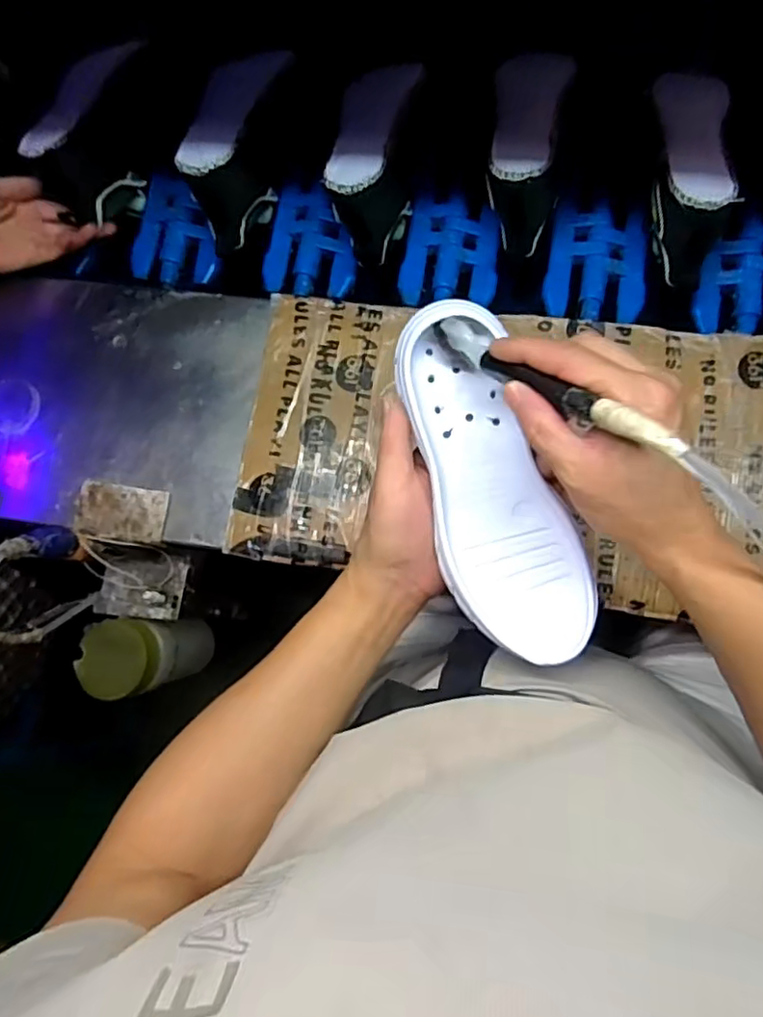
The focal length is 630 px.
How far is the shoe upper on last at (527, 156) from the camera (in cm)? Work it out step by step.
Edges: (545, 54), (511, 256)
Actual size ≈ 18.8 cm
Size in the image = sqrt((545 - 511)^2 + (256 - 54)^2) = 205 px
Depth = focal length * actual size / size in the image = 630 * 18.8 / 205 = 57.8 cm
